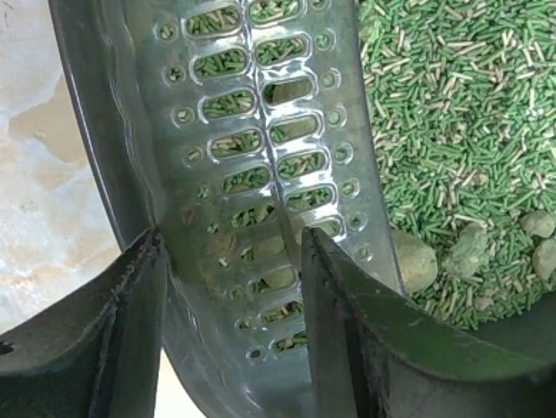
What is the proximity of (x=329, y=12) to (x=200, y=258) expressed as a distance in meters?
0.069

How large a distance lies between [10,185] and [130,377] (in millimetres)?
128

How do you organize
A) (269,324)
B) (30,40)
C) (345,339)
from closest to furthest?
1. (345,339)
2. (269,324)
3. (30,40)

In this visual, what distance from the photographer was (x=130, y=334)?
0.318 feet

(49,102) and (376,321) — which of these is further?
(49,102)

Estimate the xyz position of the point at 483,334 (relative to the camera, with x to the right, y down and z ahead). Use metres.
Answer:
(0.079, 0.048, 0.224)

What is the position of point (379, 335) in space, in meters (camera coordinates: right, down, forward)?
(0.014, 0.018, 0.083)

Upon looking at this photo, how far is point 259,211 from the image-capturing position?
0.473 feet

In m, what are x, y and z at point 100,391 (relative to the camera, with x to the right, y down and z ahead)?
(-0.024, 0.025, 0.077)

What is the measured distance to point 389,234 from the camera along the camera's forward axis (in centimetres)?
16.3

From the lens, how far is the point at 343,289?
0.343 ft

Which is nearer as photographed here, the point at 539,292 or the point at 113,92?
the point at 113,92

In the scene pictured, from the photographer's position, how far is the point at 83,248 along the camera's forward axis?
212 millimetres

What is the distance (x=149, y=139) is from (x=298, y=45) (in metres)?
0.043

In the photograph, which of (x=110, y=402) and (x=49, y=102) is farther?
(x=49, y=102)

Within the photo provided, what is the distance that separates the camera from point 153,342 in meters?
0.125

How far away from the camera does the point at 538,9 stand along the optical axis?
0.189 meters

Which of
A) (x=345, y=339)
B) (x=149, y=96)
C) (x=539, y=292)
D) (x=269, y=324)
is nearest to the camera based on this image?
(x=345, y=339)

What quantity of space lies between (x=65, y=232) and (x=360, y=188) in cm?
11.8

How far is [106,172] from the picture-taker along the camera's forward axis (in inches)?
5.42

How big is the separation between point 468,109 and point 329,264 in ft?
0.385

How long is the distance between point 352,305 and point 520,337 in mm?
149

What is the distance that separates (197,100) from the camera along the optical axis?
13.0cm
